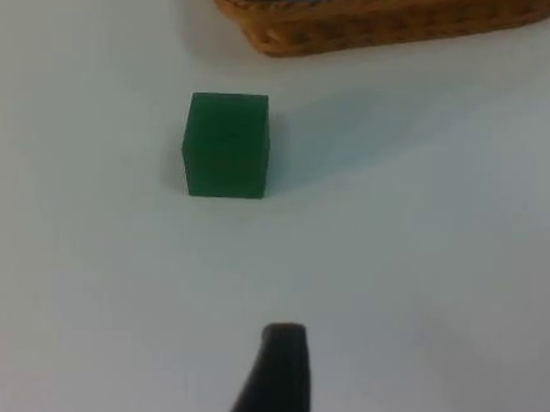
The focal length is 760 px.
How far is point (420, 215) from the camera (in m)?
0.487
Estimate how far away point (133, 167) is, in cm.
52.2
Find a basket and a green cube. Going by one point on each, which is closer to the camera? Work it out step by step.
Basket: pixel (401, 26), depth ≈ 57.1 cm
Green cube: pixel (224, 145), depth ≈ 46.6 cm
Depths: 46.6 < 57.1
Answer: green cube
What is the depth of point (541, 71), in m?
0.566
